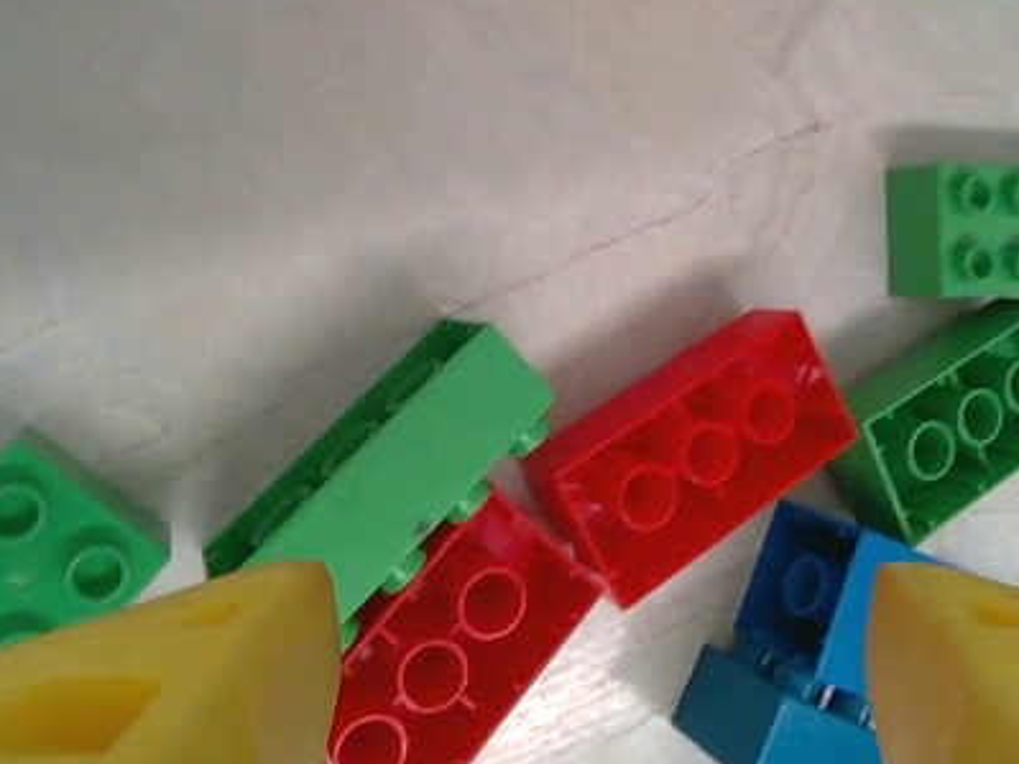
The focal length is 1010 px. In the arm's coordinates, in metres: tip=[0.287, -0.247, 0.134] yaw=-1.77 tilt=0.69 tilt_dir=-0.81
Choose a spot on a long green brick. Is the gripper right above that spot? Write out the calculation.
Long green brick: pixel (402, 466)
Going straight down, the gripper lands at: (392, 492)
Offset right in the image ≈ 0.002 m
Offset up in the image ≈ 0.005 m
Image right, in the arm's axes = (cos(yaw), sin(yaw)) = (cos(-1.77), sin(-1.77)) = (-0.198, -0.980)
Image up, in the arm's axes = (-sin(yaw), cos(yaw)) = (0.980, -0.198)
Move = offset right × image right + offset up × image up = 0.002 × (-0.198, -0.980) + 0.005 × (0.980, -0.198) = (0.005, -0.003) m
New position = tip + move = (0.287, -0.247) + (0.005, -0.003) = (0.292, -0.250) m
Length of the move = √(0.005² + (-0.003)²) = 0.006 m
Lined up (within 0.02 m)? 0.006 < 0.02, so yes
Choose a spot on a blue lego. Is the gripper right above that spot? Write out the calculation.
Blue lego: pixel (790, 734)
Going straight down, the gripper lands at: (392, 492)
Offset right in the image ≈ 0.080 m
Offset up in the image ≈ -0.053 m
Image right, in the arm's axes = (cos(yaw), sin(yaw)) = (cos(-1.77), sin(-1.77)) = (-0.198, -0.980)
Image up, in the arm's axes = (-sin(yaw), cos(yaw)) = (0.980, -0.198)
Move = offset right × image right + offset up × image up = 0.080 × (-0.198, -0.980) + (-0.053) × (0.980, -0.198) = (-0.068, -0.068) m
New position = tip + move = (0.287, -0.247) + (-0.068, -0.068) = (0.219, -0.315) m
Length of the move = √((-0.068)² + (-0.068)²) = 0.096 m
Lined up (within 0.02 m)? 0.096 ≥ 0.02, so no
